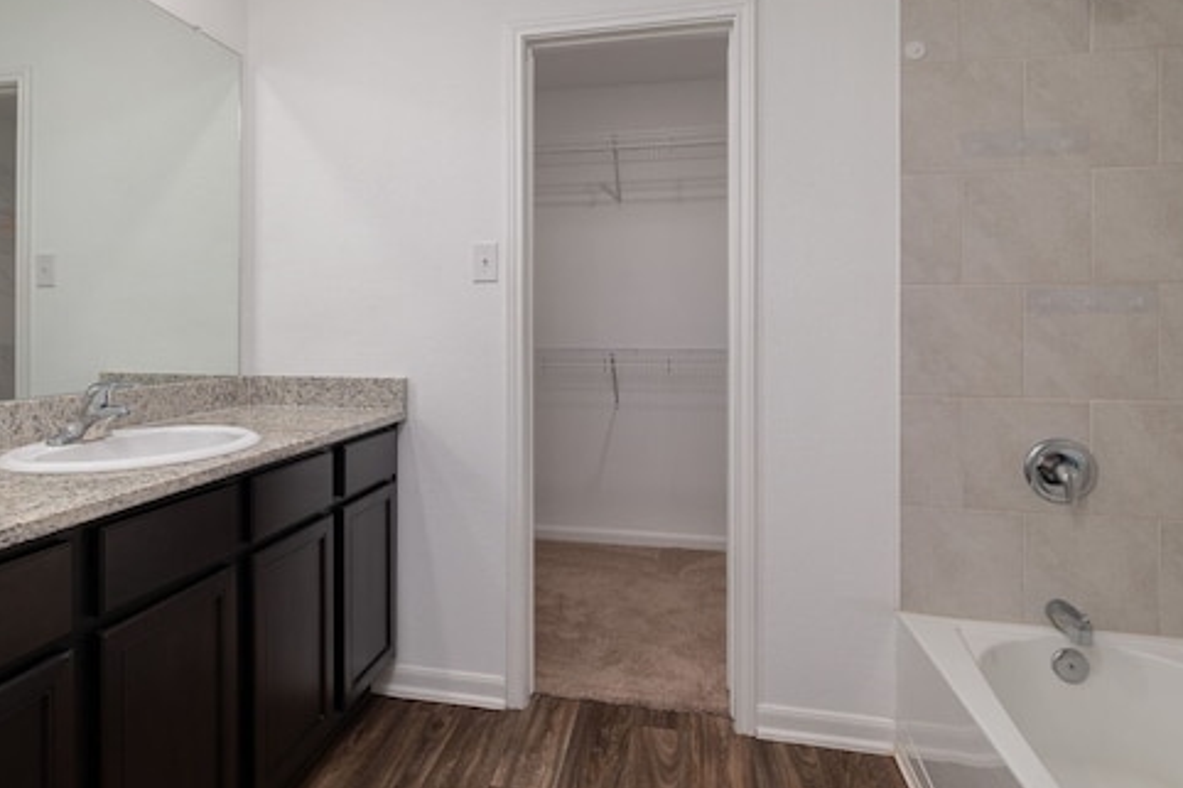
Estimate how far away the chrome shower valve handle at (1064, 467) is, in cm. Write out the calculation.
Edge pixels: (1022, 471), (1097, 471)
Real size ≈ 18.8 cm
Apparent size = 1097 - 1022 = 75 px
Focal length ≈ 680 px
Depth = focal length * real size / apparent size = 680 * 18.8 / 75 = 170.5 cm
